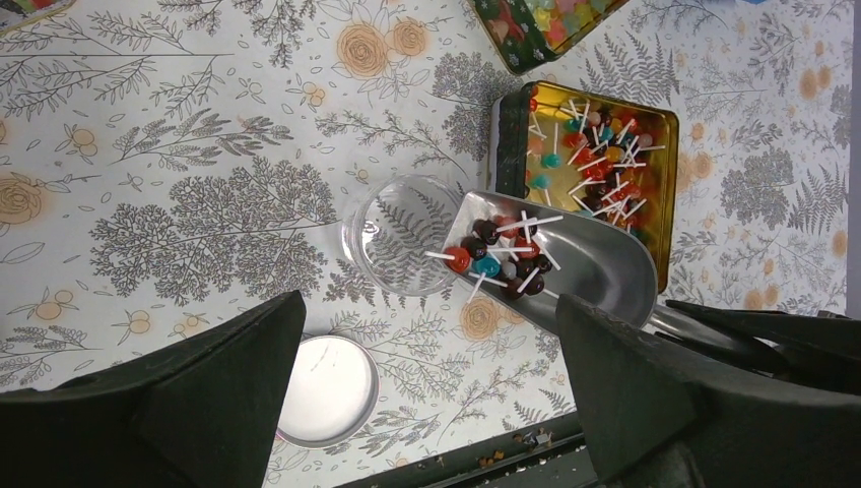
Is the silver metal scoop further left than the gripper is?
Answer:
nope
How far forward of the tool tip is the silver metal scoop, along the tool axis?
Answer:
Along where the gripper points, the separation between its tips and the silver metal scoop is 93mm.
